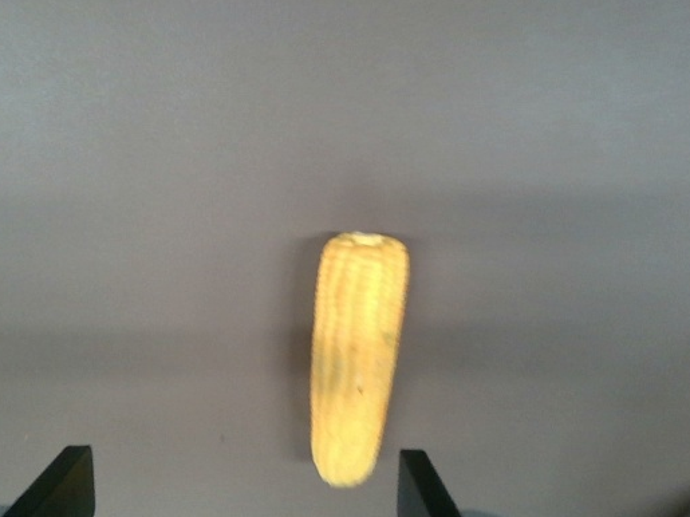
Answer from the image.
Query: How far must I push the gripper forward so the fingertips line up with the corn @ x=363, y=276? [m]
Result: approx. 0.120 metres
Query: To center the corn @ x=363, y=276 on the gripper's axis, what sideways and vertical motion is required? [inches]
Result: 2.1 inches to the right, 1.7 inches up
